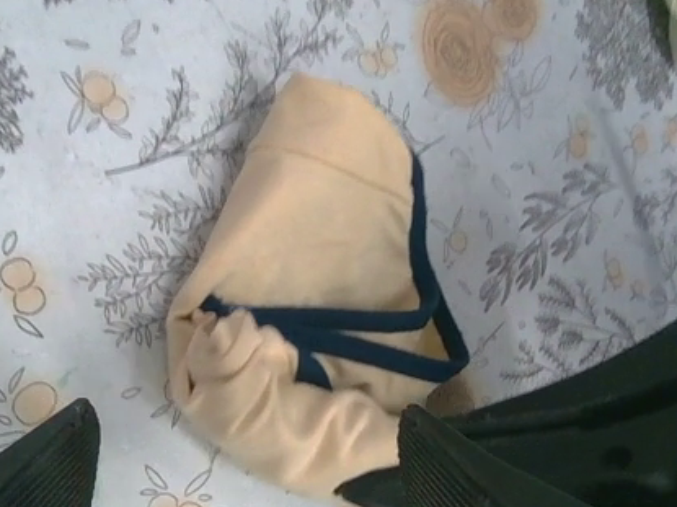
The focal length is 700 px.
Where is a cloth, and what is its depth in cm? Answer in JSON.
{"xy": [312, 261], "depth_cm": 22.6}
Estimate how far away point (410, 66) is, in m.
0.268
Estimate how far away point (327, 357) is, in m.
0.224
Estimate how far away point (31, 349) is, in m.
0.198
